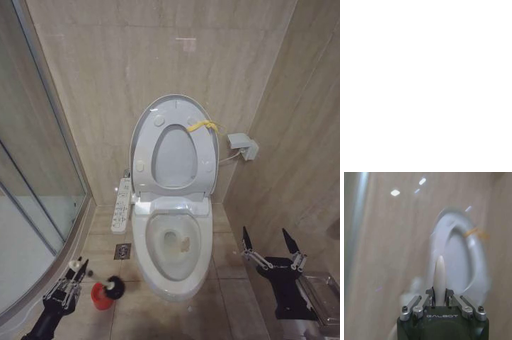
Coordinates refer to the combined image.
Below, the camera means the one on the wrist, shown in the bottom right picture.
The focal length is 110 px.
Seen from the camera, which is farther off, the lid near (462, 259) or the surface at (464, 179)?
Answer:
The surface at (464, 179).
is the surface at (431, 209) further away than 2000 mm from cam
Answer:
No.
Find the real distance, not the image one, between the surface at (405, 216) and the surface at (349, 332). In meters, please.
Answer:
0.663 m.
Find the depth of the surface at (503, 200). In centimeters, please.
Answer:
99.5 cm.
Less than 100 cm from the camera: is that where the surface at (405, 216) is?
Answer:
Yes.
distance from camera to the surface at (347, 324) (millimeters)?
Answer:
712 mm.
